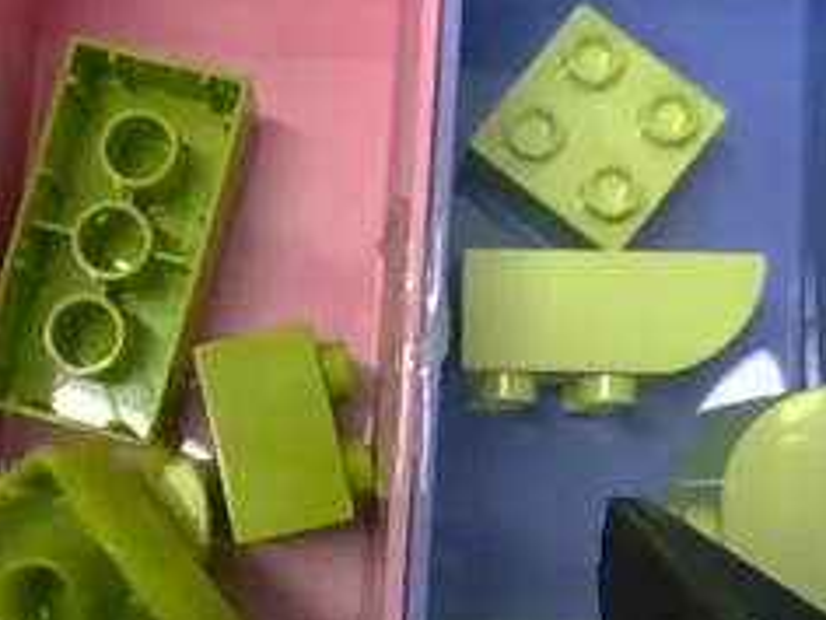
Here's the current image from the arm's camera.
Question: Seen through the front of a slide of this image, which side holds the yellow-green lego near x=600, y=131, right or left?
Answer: right

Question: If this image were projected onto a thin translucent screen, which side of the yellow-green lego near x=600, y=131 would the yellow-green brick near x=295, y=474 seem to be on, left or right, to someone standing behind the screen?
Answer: right

